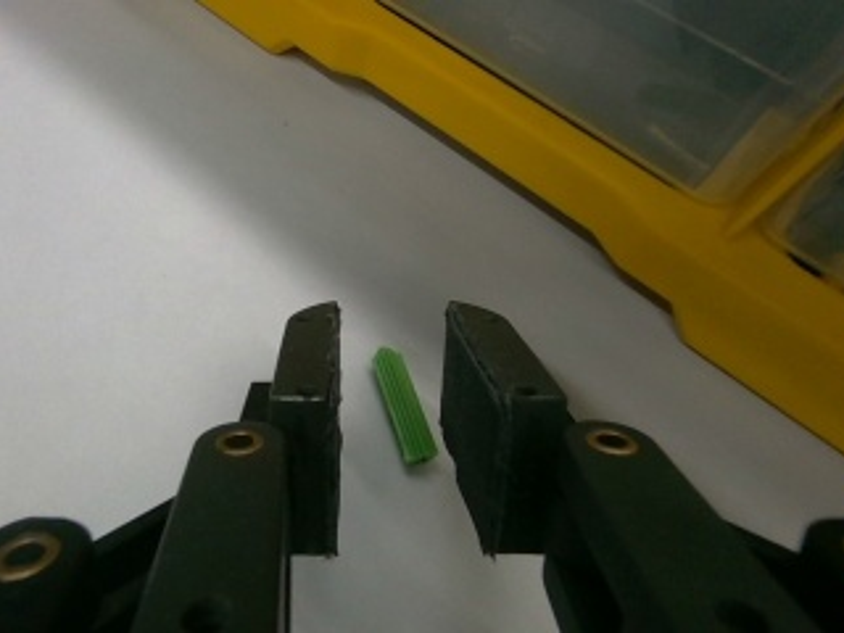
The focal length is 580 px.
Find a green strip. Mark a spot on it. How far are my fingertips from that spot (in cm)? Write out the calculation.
Where the fingertips would meet: pixel (389, 349), depth ≈ 11.2 cm
Green strip: pixel (394, 378), depth ≈ 11.9 cm
Forward = object depth - fingertip depth = 11.9 - 11.2 = 0.7 cm
Right of the fingertips ≈ 0.1 cm
Down from the fingertips ≈ 0.6 cm
Total distance = sqrt(forward^2 + right^2 + down^2) = sqrt(0.7^2 + 0.1^2 + 0.6^2) = 0.9 cm
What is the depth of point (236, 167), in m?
0.150
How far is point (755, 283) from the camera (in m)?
0.120
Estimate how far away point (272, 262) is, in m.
0.136
